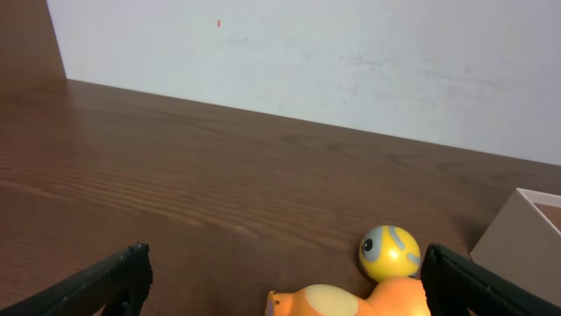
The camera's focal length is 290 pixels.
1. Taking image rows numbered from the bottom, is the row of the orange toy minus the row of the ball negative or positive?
negative
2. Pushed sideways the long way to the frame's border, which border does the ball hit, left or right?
left
